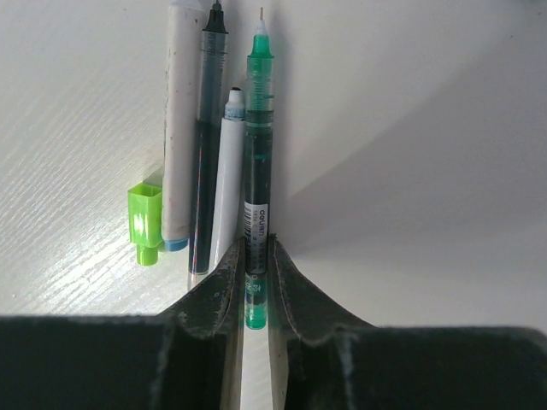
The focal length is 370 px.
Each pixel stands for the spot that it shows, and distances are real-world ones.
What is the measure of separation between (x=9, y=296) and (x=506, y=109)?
0.257 m

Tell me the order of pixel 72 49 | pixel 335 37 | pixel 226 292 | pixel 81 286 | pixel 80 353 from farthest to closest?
pixel 81 286, pixel 72 49, pixel 335 37, pixel 226 292, pixel 80 353

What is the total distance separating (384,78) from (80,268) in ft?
0.543

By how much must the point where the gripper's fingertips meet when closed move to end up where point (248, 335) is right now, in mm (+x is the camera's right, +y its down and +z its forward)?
(-5, 44, 21)

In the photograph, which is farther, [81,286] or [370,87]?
[81,286]

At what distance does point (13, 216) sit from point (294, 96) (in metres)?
0.157

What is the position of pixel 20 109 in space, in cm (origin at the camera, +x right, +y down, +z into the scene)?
(-11.1, -4.2, 15.6)

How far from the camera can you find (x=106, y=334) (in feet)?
0.109

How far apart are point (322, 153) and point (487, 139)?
5.1 centimetres

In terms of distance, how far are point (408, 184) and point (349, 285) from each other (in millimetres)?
47

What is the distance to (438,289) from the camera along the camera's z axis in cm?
13.8

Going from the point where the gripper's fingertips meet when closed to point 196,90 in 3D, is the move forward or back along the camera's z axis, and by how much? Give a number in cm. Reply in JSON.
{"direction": "back", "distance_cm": 2.0}

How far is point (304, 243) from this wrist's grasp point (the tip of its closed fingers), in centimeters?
1.9

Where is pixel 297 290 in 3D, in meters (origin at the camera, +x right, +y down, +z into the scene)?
(0.006, 0.021, 0.092)

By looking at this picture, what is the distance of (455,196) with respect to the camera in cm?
12.4

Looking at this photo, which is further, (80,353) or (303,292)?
(303,292)

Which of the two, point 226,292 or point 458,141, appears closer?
point 226,292

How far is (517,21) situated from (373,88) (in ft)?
0.134

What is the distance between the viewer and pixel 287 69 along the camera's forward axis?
0.122 meters

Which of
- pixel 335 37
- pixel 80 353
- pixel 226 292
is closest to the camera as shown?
pixel 80 353

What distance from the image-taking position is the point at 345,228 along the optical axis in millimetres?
138

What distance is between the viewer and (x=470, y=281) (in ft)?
0.438

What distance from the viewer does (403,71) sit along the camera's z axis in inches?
4.50

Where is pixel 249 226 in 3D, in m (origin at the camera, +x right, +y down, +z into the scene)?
(-0.009, 0.008, 0.139)

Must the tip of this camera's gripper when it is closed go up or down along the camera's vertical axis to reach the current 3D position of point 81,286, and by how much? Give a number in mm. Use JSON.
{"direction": "down", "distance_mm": 26}

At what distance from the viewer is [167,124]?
0.433ft

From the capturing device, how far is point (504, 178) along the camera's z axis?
0.118 m
